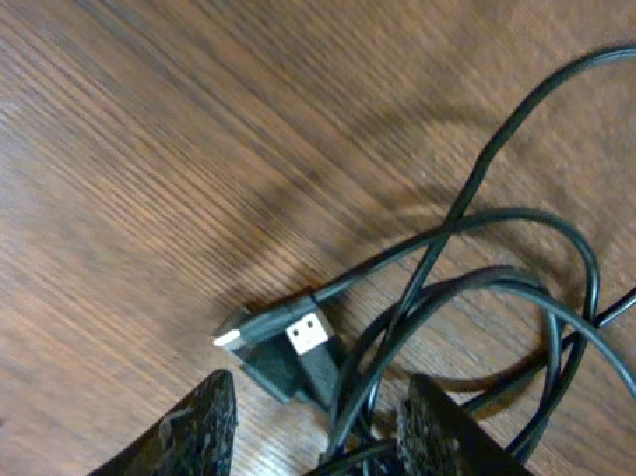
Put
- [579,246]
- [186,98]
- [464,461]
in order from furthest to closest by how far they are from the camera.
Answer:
[579,246]
[186,98]
[464,461]

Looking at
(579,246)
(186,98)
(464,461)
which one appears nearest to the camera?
(464,461)

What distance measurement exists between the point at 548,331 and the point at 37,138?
0.164 meters

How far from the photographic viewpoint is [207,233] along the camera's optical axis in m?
0.130

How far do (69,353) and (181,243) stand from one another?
0.151 ft

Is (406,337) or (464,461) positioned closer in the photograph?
(464,461)

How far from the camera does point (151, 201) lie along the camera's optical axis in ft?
0.416

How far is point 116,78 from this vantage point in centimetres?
11.9

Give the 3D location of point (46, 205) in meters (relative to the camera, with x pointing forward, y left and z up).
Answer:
(0.124, 0.073, 0.009)

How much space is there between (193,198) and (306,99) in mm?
42

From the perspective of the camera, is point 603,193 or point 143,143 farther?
point 603,193

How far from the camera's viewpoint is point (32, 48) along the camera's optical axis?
11.6 centimetres

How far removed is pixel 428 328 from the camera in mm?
145

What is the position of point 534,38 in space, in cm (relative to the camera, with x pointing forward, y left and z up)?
(13.1, -6.4, 5.9)

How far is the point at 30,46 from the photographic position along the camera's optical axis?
116 millimetres

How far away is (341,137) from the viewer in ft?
0.426

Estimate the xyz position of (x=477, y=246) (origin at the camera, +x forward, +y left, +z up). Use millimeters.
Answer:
(142, -50, -3)

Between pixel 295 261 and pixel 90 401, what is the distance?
0.074m

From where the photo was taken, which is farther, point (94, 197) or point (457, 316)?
point (457, 316)

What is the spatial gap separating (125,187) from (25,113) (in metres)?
0.030

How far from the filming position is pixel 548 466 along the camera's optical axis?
0.533 ft

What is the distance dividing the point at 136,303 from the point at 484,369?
0.113 metres

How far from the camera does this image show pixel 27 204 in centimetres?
12.3
